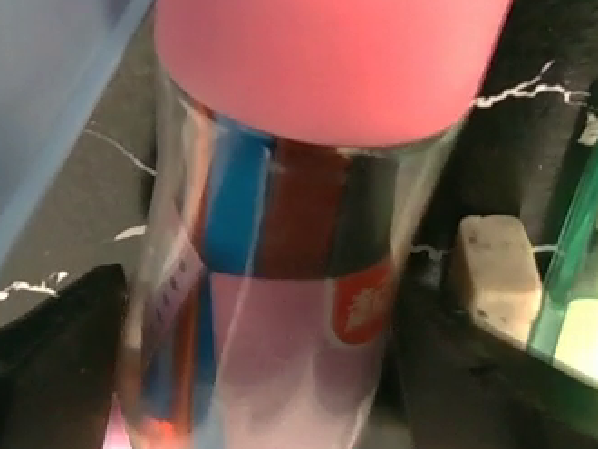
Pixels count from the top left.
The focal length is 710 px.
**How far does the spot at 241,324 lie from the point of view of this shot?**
0.108 m

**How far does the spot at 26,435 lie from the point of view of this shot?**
0.088 m

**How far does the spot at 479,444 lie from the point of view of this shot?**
0.095 m

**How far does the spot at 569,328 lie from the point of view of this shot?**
0.136 m

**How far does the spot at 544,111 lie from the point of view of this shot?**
0.119 m

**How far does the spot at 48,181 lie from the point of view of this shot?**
0.074 m

